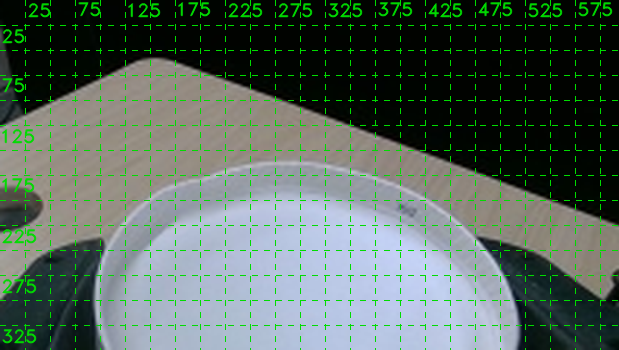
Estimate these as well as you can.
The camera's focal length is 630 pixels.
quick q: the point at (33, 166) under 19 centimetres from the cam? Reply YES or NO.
NO
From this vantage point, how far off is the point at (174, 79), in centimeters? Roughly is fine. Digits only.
56
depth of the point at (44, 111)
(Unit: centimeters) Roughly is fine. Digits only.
49
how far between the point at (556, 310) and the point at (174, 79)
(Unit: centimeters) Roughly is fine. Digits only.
52
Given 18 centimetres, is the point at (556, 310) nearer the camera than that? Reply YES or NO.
YES
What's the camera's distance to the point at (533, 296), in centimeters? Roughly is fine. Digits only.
9
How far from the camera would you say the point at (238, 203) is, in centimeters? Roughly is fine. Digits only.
9
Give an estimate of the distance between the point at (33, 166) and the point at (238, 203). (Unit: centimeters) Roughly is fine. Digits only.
38
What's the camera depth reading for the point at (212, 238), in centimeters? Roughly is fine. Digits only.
9
